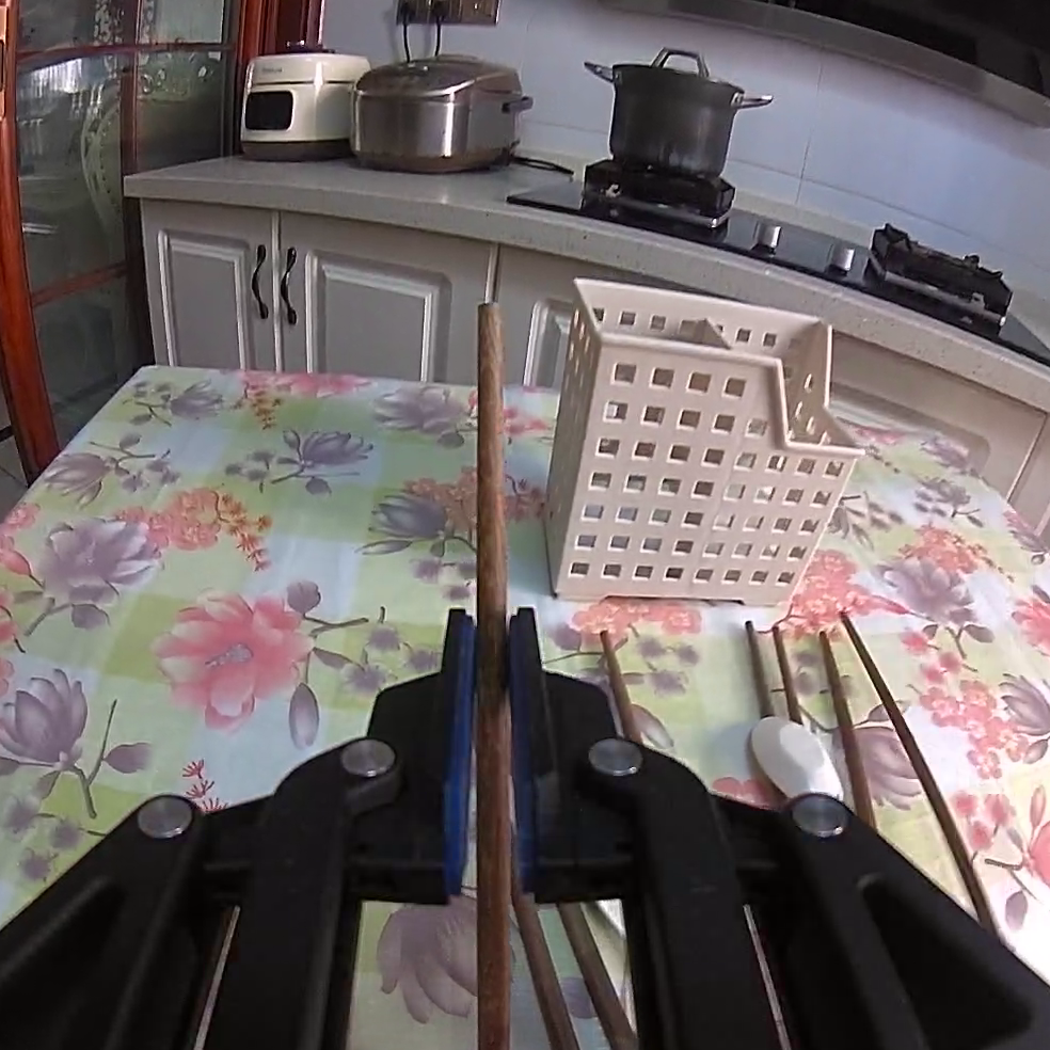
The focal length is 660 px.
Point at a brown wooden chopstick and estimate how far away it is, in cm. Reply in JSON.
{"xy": [931, 785], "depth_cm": 24.3}
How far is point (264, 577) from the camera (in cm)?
33.3
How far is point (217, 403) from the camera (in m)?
0.489
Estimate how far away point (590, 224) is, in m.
0.776
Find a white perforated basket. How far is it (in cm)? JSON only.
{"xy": [699, 467], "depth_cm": 29.7}
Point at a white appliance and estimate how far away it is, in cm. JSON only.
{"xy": [296, 107], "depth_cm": 107.4}
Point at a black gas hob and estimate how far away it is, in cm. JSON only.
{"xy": [949, 289], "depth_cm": 76.9}
